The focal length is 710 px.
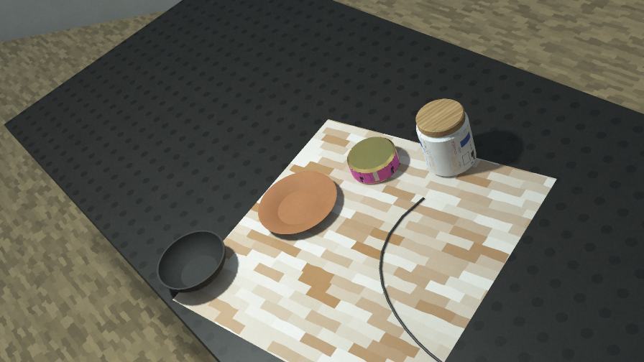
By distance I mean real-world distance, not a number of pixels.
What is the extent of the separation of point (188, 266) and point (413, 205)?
38.8 centimetres

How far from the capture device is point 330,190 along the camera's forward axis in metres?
1.20

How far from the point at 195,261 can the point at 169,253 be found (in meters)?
0.04

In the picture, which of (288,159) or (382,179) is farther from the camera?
(288,159)

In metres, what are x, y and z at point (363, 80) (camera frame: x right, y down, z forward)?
(0.081, -0.199, 1.406)

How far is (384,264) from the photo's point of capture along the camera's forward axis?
3.529 feet

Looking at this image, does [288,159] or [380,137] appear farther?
[288,159]

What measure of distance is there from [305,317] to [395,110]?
1.476 ft

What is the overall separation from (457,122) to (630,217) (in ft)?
0.92

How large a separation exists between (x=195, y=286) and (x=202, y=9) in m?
0.93

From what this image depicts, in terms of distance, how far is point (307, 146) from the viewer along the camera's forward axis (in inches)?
51.97

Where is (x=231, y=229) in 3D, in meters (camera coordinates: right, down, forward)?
(-0.157, 0.084, 1.231)

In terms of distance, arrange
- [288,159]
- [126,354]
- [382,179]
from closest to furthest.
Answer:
1. [382,179]
2. [288,159]
3. [126,354]

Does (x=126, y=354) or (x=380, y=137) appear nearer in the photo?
(x=380, y=137)

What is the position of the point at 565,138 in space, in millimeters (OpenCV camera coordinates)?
(387, -67, 1137)

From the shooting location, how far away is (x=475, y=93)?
1.28m

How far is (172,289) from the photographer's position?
1.13 m

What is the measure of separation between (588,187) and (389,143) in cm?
32.4

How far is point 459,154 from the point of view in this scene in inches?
44.11

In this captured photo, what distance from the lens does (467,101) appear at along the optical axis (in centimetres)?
126.9

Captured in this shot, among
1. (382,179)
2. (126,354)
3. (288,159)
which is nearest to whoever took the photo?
(382,179)

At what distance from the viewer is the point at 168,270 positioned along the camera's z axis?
118.2 cm

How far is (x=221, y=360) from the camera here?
104.7 centimetres
